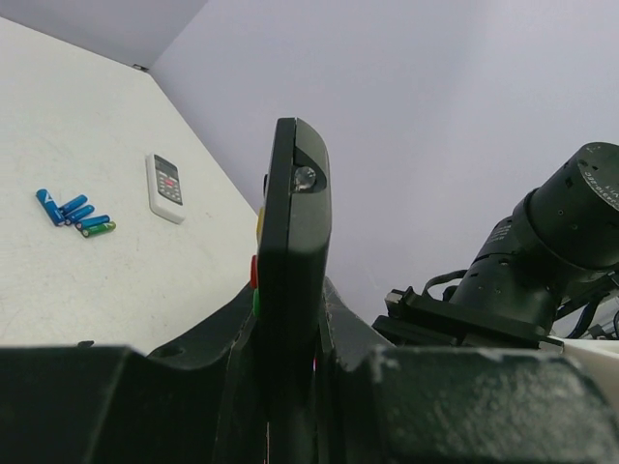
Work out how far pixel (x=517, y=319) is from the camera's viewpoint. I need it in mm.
204 mm
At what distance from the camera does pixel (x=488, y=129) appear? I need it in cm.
72.2 cm
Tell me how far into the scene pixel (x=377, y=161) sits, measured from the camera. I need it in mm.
785 mm
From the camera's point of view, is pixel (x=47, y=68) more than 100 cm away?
no
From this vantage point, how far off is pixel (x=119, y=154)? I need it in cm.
56.3 cm
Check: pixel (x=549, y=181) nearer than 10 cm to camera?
no
